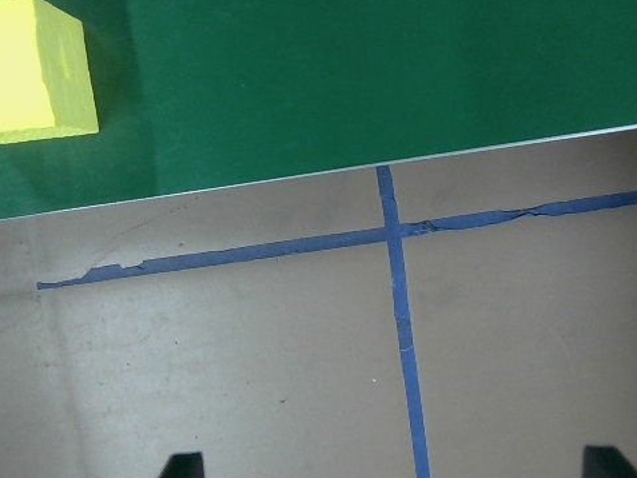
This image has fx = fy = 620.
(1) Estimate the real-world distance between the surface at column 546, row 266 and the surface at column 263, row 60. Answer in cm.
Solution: Approx. 24.3 centimeters
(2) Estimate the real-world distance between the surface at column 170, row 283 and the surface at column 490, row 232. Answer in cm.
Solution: Approx. 22.9 centimeters
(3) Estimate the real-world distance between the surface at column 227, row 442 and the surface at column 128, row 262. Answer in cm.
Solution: Approx. 14.9 centimeters
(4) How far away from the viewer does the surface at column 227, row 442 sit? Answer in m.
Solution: Approx. 0.456 meters
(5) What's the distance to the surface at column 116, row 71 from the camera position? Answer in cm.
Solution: Approx. 35.9 centimeters
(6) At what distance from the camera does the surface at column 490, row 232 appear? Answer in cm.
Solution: Approx. 43.3 centimeters
